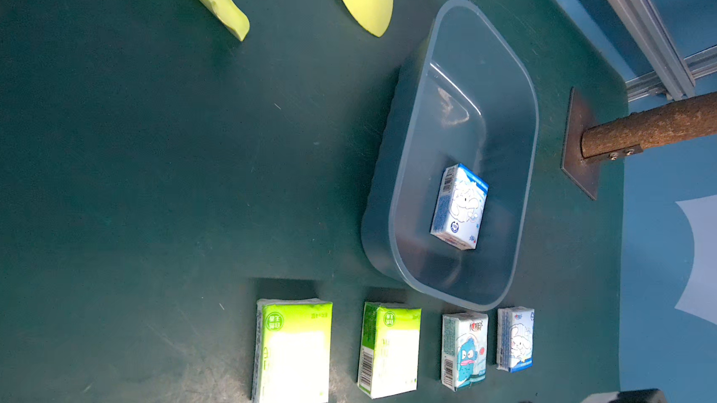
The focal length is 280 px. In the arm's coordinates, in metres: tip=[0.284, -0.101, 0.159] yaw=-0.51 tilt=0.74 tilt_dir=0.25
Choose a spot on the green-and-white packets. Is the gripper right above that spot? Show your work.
Green-and-white packets: at (291, 357)
Spot straight below the gripper: (281, 323)
Gap right in the image ~ 0.007 m
Gap up in the image ~ -0.023 m
Image right, in the arm's axes = (cos(yaw), sin(yaw)) = (cos(-0.51), sin(-0.51)) = (0.873, -0.488)
Image up, in the arm's axes = (-sin(yaw), cos(yaw)) = (0.488, 0.873)
Move = gap right * image right + gap up * image up = 0.007 * (0.873, -0.488) + (-0.023) * (0.488, 0.873) = (-0.005, -0.023) m
Target = tip + move = (0.284, -0.101) + (-0.005, -0.023) = (0.279, -0.124) m
Distance to move = sqrt((-0.005)**2 + (-0.023)**2) = 0.024 m
Lined up (within 0.02 m)? 0.024 >= 0.02, so no
